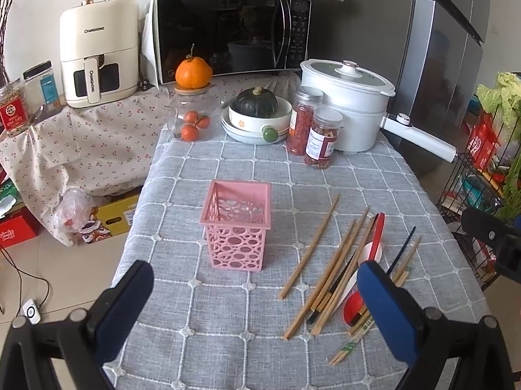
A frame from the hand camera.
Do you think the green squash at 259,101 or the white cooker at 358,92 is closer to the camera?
the white cooker

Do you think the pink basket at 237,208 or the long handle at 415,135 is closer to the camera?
the pink basket

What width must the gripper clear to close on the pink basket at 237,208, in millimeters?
approx. 74 millimeters

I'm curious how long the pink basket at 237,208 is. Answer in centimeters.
approx. 11.7 centimeters

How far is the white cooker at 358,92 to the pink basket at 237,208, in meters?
approx. 0.341 meters

